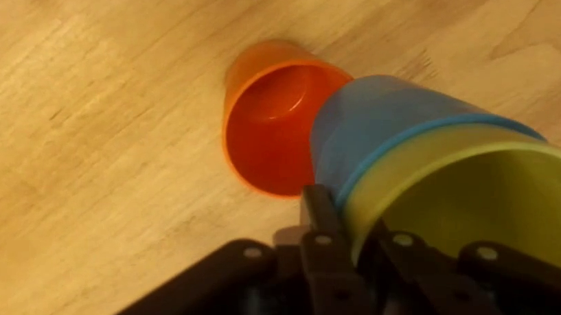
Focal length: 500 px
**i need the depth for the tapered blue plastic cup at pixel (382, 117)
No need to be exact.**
About 7 in

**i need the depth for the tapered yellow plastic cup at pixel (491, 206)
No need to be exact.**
About 8 in

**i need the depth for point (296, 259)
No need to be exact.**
About 5 in

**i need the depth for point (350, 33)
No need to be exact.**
About 13 in

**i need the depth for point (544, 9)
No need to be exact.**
About 14 in

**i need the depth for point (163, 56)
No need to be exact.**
About 12 in

